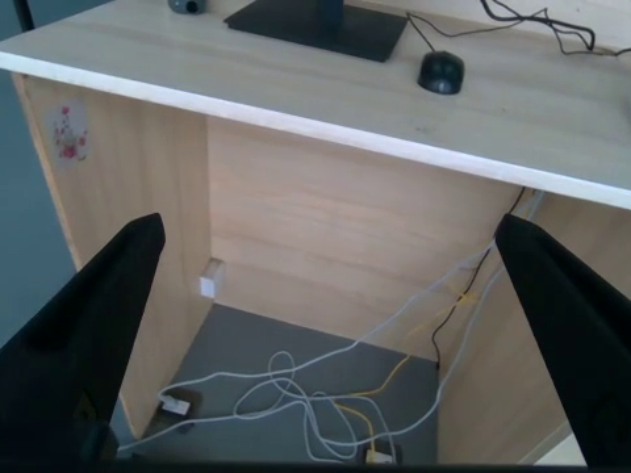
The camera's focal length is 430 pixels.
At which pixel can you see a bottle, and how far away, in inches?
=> can't see any bottle
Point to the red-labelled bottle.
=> no red-labelled bottle in this image
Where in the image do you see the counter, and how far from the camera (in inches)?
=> 275,107, 16 in
